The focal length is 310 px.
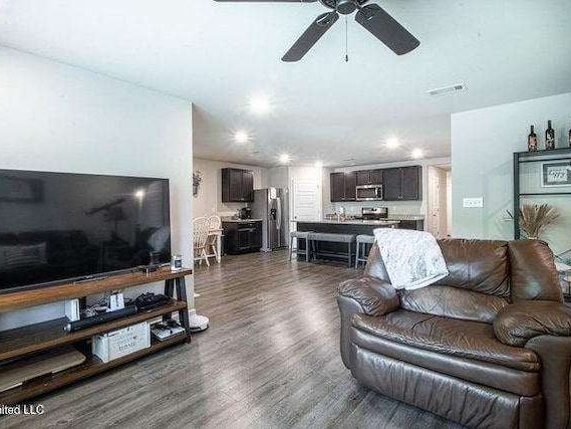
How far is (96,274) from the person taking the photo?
2.39m

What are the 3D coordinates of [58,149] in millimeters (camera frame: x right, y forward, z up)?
(-1810, 2400, 520)

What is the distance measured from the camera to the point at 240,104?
11.5ft

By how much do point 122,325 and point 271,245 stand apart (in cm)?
615

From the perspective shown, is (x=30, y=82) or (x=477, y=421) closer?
(x=477, y=421)

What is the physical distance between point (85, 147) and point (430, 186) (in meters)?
7.52

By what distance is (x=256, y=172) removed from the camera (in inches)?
356

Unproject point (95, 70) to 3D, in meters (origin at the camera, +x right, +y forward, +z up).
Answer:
(-1.61, 2.56, 1.21)

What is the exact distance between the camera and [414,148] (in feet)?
20.6

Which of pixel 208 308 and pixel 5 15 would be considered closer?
pixel 5 15

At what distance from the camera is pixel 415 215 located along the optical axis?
313 inches

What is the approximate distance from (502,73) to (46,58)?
382 centimetres

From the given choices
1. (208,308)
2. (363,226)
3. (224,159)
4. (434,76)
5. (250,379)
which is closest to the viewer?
(250,379)

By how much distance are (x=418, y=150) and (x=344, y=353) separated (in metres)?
5.42

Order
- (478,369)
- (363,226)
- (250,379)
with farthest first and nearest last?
(363,226) → (250,379) → (478,369)

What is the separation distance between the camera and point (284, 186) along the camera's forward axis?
8816mm

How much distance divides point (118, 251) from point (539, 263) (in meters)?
3.10

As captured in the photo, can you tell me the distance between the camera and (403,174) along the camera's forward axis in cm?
791

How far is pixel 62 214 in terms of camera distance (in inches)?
87.4

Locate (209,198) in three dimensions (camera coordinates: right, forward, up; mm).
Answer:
(-1938, 7743, 405)

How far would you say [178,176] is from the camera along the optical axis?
10.6 feet

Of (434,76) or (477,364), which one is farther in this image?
(434,76)

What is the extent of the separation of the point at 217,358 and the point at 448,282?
1.91m
